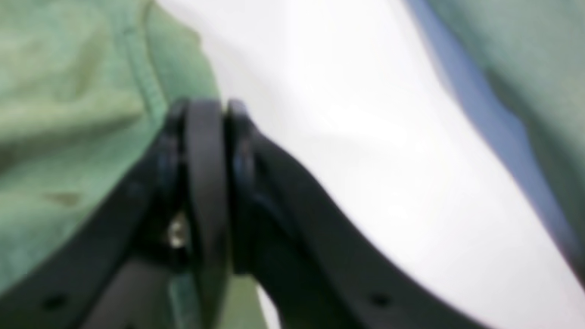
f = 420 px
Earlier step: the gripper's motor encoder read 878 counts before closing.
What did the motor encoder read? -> It read 878 counts before closing.
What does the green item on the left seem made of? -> Fabric
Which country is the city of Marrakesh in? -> Marrakesh is in Morocco.
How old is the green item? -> Can't tell from the photo
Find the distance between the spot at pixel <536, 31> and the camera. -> About 185 mm.
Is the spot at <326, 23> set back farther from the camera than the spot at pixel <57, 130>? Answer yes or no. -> Yes.
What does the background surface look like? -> Plain, bright white
